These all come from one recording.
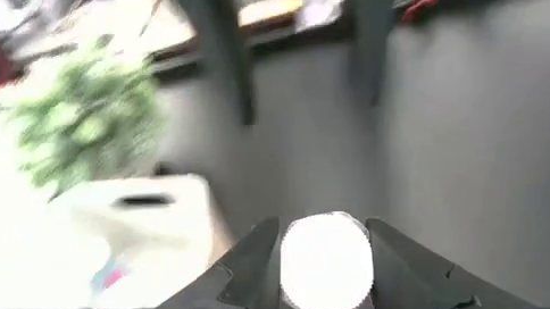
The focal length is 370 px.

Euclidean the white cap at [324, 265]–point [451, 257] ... 19.3 centimetres
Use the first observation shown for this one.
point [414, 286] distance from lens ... 7.0 centimetres
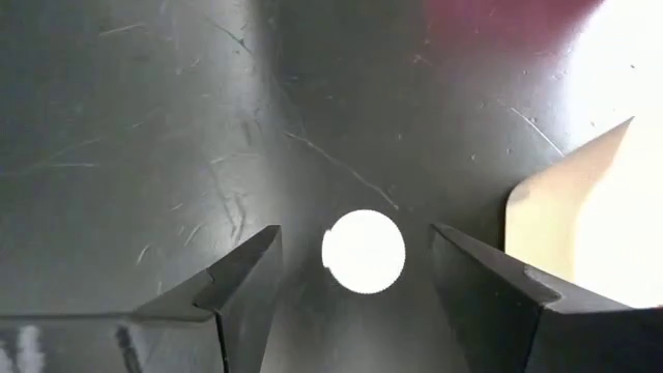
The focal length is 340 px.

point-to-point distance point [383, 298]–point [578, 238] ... 8.7 centimetres
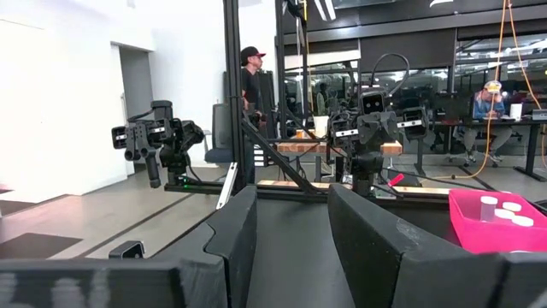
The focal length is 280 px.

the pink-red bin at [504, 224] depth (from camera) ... 44.3 centimetres
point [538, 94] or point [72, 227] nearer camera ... point [72, 227]
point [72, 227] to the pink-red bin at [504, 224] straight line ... 313.3 centimetres
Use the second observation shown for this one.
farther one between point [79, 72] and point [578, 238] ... point [79, 72]
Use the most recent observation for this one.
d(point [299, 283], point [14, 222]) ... 346.7 centimetres
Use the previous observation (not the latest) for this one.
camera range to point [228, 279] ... 7.0 centimetres
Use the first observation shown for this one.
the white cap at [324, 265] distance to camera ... 9.6 centimetres
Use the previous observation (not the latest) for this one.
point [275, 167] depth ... 17.8 centimetres
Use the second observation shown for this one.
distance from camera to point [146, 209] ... 16.9 centimetres
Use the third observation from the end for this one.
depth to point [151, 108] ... 35.6 centimetres
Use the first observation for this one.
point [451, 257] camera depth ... 24.8 centimetres
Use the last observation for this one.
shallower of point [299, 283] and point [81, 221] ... point [299, 283]
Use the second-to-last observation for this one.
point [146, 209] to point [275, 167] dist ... 6.8 centimetres
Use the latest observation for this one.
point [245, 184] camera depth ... 86.7 centimetres
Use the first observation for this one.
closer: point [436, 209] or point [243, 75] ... point [243, 75]
